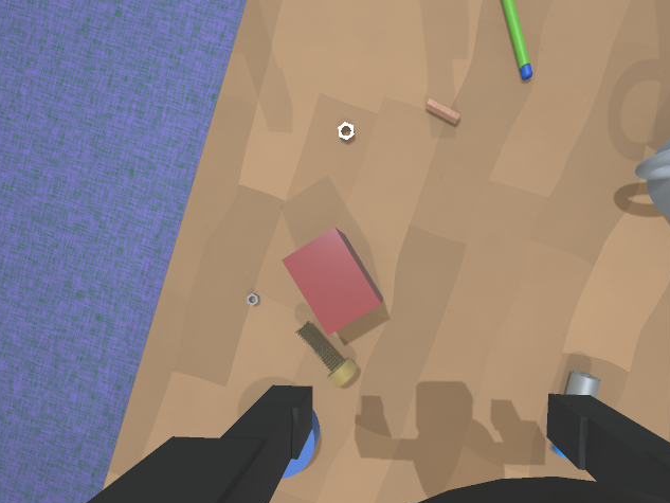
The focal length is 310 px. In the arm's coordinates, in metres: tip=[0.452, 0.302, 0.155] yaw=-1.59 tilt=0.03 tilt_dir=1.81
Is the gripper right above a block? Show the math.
Block: at (332, 280)
Spot straight below the gripper: (409, 331)
Offset right in the picture ~ -0.061 m
Offset up in the picture ~ 0.046 m
Picture right, in the arm's axes = (cos(yaw), sin(yaw)) = (cos(-1.59), sin(-1.59)) = (-0.019, -1.000)
Picture up, in the arm's axes = (-sin(yaw), cos(yaw)) = (1.000, -0.019)
Move = offset right * picture right + offset up * picture up = -0.061 * (-0.019, -1.000) + 0.046 * (1.000, -0.019) = (0.047, 0.060) m
New position = tip + move = (0.452, 0.302) + (0.047, 0.060) = (0.499, 0.362) m
Distance to move = sqrt(0.047**2 + 0.060**2) = 0.076 m
Lined up (within 0.02 m)? 0.076 >= 0.02, so no
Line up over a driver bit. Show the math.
Driver bit: at (442, 110)
Spot straight below the gripper: (409, 331)
Offset right in the picture ~ 0.022 m
Offset up in the picture ~ 0.188 m
Picture right, in the arm's axes = (cos(yaw), sin(yaw)) = (cos(-1.59), sin(-1.59)) = (-0.019, -1.000)
Picture up, in the arm's axes = (-sin(yaw), cos(yaw)) = (1.000, -0.019)
Move = offset right * picture right + offset up * picture up = 0.022 * (-0.019, -1.000) + 0.188 * (1.000, -0.019) = (0.188, -0.026) m
New position = tip + move = (0.452, 0.302) + (0.188, -0.026) = (0.640, 0.276) m
Distance to move = sqrt(0.188**2 + (-0.026)**2) = 0.190 m
Lined up before the move (within 0.02 m)? 0.190 >= 0.02, so no
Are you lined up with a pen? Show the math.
Pen: at (518, 39)
Spot straight below the gripper: (409, 331)
Offset right in the picture ~ 0.081 m
Offset up in the picture ~ 0.245 m
Picture right, in the arm's axes = (cos(yaw), sin(yaw)) = (cos(-1.59), sin(-1.59)) = (-0.019, -1.000)
Picture up, in the arm's axes = (-sin(yaw), cos(yaw)) = (1.000, -0.019)
Move = offset right * picture right + offset up * picture up = 0.081 * (-0.019, -1.000) + 0.245 * (1.000, -0.019) = (0.243, -0.086) m
New position = tip + move = (0.452, 0.302) + (0.243, -0.086) = (0.695, 0.216) m
Distance to move = sqrt(0.243**2 + (-0.086)**2) = 0.258 m
Lined up (within 0.02 m)? 0.258 >= 0.02, so no
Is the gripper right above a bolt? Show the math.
Bolt: at (329, 357)
Spot straight below the gripper: (409, 331)
Offset right in the picture ~ -0.069 m
Offset up in the picture ~ -0.021 m
Picture right, in the arm's axes = (cos(yaw), sin(yaw)) = (cos(-1.59), sin(-1.59)) = (-0.019, -1.000)
Picture up, in the arm's axes = (-sin(yaw), cos(yaw)) = (1.000, -0.019)
Move = offset right * picture right + offset up * picture up = -0.069 * (-0.019, -1.000) + (-0.021) * (1.000, -0.019) = (-0.020, 0.069) m
New position = tip + move = (0.452, 0.302) + (-0.020, 0.069) = (0.432, 0.371) m
Distance to move = sqrt((-0.020)**2 + 0.069**2) = 0.072 m
Lined up (within 0.02 m)? 0.072 >= 0.02, so no
